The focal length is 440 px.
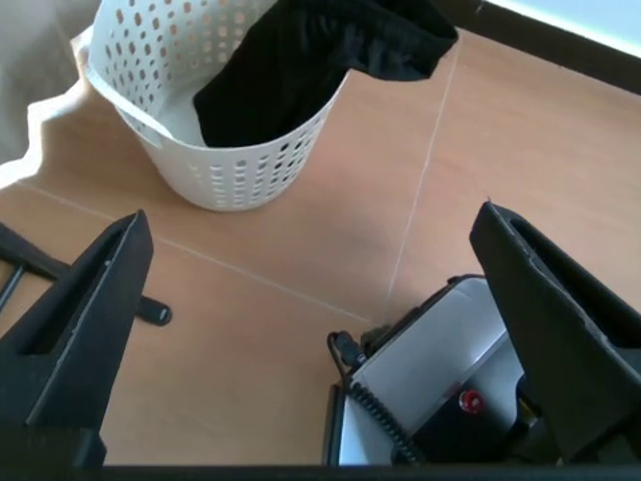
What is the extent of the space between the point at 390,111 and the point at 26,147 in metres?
0.80

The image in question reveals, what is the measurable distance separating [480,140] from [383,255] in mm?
387

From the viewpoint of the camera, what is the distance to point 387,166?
3.226 ft

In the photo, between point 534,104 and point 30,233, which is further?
point 534,104

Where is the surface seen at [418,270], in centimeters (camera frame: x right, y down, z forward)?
(19.9, 6.2, 90.9)

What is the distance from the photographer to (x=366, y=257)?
89.7 cm

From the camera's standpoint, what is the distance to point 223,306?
808 millimetres

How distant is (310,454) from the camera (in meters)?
0.74

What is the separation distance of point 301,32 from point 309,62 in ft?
0.14

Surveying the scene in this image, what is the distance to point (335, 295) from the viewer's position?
33.67 inches

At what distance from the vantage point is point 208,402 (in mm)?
745

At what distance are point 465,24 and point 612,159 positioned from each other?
0.49 metres

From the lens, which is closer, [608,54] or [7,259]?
[7,259]

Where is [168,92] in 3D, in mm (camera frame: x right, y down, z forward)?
(-318, -310, 880)

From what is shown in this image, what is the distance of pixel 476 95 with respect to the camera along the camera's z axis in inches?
43.03

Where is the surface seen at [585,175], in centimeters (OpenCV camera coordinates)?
(60.7, -14.9, 104.6)

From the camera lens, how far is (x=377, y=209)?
94.1 cm

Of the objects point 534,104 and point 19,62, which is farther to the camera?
point 534,104

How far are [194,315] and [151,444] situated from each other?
22.8cm

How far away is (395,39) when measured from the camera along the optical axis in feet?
2.07

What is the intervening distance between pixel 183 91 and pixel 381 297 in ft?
1.96
